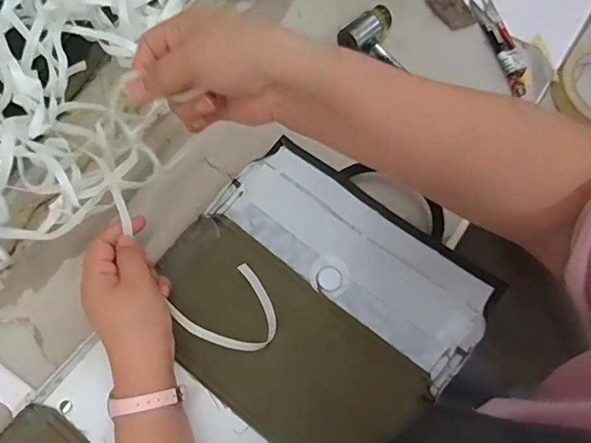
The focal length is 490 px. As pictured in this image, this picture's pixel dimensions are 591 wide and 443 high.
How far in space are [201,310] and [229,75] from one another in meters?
0.193

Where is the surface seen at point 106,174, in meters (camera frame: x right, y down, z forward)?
(-0.152, -0.037, 0.383)

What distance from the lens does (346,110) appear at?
12.11 inches

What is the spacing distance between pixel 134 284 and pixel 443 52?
1.332 feet

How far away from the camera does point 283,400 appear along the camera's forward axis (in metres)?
0.382

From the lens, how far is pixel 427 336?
40.1cm

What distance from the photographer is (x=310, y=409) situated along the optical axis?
15.00 inches

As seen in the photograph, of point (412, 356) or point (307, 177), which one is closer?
point (412, 356)

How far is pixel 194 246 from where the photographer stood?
41.9cm

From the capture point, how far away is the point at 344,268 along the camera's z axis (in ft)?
1.403

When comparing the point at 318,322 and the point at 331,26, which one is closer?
the point at 318,322

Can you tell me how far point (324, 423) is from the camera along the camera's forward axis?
37.9 cm

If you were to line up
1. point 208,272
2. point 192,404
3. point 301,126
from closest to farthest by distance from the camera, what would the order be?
point 301,126 < point 192,404 < point 208,272

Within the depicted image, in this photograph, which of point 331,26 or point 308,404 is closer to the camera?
point 308,404

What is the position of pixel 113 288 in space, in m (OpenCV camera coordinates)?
(-0.132, 0.049, 0.341)

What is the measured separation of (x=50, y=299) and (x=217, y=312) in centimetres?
14.6

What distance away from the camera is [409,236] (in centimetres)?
43.3

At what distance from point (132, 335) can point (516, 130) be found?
28.6 centimetres

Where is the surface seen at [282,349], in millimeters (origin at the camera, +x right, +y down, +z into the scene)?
(-11, 105, 394)

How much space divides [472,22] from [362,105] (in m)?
0.305

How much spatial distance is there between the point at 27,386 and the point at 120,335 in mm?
115

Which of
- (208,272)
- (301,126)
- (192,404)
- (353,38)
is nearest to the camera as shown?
(301,126)

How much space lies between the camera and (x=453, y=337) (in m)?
0.397
